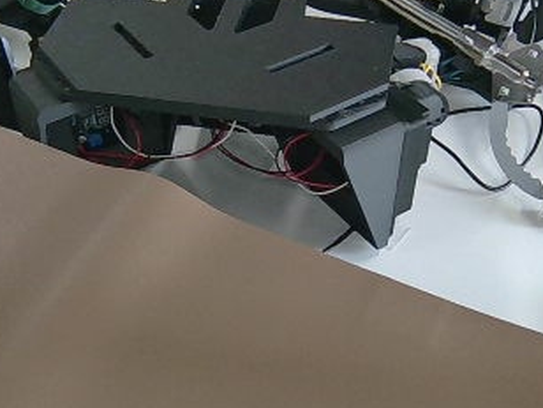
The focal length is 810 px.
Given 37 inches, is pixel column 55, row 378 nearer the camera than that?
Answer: Yes
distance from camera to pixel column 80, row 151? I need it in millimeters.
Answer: 629 millimeters
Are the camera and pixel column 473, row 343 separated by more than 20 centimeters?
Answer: Yes
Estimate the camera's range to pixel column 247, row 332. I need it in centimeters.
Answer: 44.0 centimeters
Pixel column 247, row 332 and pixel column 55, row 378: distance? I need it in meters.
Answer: 0.104 meters
